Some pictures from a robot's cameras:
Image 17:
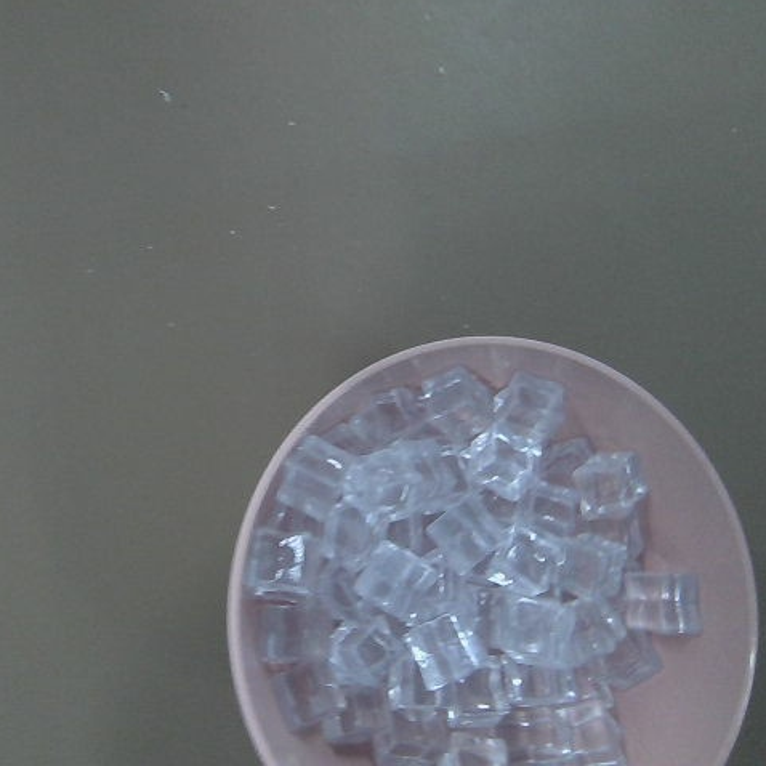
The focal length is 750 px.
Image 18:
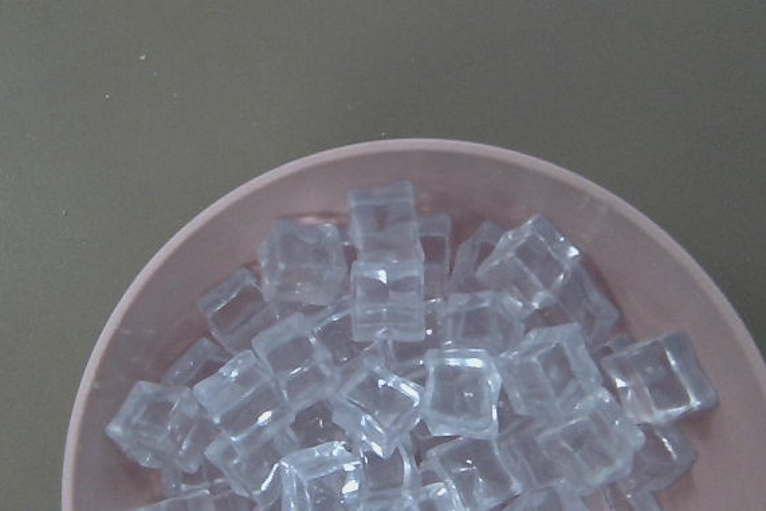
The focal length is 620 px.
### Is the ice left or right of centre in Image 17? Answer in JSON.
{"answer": "right"}

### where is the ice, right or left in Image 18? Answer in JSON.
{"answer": "right"}

